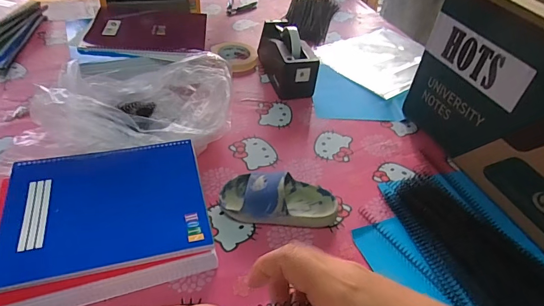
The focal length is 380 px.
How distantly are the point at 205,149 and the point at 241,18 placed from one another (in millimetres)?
581

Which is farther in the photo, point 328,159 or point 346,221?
point 328,159

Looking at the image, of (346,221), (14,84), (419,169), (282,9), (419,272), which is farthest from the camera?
(282,9)

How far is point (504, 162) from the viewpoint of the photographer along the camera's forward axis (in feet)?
2.007

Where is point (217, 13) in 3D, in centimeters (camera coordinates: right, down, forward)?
(-16.0, -41.3, 111.0)

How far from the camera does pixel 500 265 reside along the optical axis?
522 mm

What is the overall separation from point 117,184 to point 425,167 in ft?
1.720

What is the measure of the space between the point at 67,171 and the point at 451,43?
0.661 meters

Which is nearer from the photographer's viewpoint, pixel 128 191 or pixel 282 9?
pixel 128 191

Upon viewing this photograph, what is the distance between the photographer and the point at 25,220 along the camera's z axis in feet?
1.546

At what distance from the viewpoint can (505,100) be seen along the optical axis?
588 mm

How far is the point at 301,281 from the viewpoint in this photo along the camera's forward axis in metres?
0.232

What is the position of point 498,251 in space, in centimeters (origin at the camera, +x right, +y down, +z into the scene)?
(32.2, 14.0, 53.5)

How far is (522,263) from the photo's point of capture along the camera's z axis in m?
0.528

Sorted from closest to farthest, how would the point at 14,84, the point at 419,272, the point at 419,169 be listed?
the point at 419,272, the point at 419,169, the point at 14,84

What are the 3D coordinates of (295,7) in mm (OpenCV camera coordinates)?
(71, -440, 1140)

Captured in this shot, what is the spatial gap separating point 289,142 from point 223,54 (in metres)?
0.351

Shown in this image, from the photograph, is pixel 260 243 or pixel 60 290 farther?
pixel 260 243

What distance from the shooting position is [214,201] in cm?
59.1

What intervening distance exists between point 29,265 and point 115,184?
0.480 feet

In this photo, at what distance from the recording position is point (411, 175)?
66.0cm

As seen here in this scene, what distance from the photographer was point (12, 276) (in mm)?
430

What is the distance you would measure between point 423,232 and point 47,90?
2.003 feet
